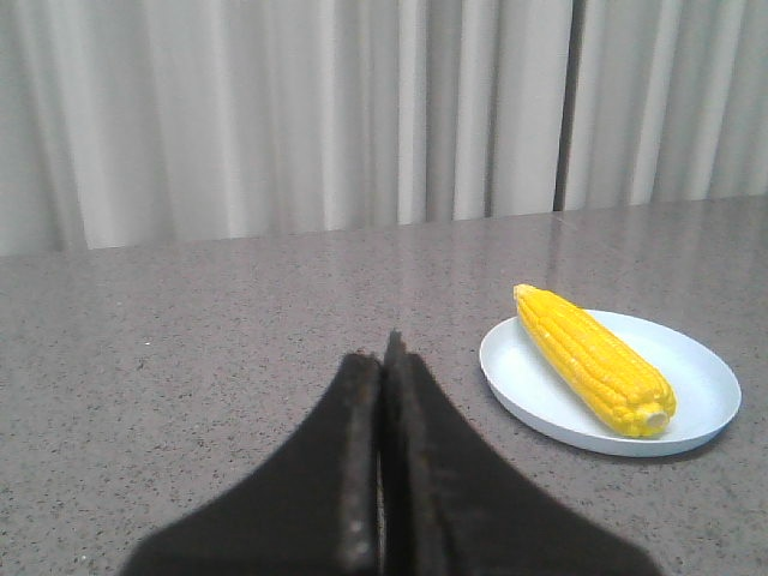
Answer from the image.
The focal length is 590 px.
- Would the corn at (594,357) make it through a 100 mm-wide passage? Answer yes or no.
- yes
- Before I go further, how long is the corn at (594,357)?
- ~155 mm
